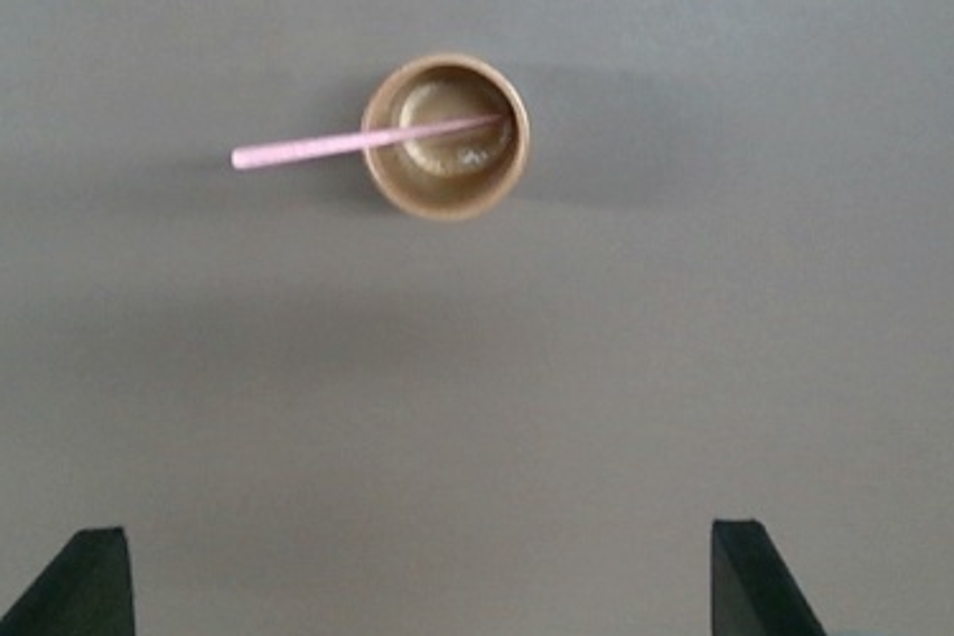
Q1. Along the gripper's pointing direction, how far is the fingertip plane from the orange-brown cup near (446, 148) (centimeters)? Reply in plain English.
A1. Roughly 43.0 cm ahead of the tips.

